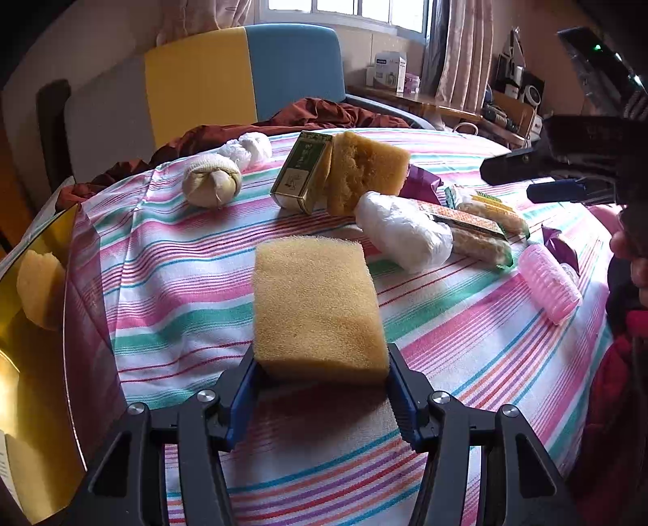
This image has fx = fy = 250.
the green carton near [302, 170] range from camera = 0.186 m
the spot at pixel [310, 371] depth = 0.094 m
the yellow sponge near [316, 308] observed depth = 0.102 m
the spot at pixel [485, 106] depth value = 1.117 m
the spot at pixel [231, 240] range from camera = 0.184 m
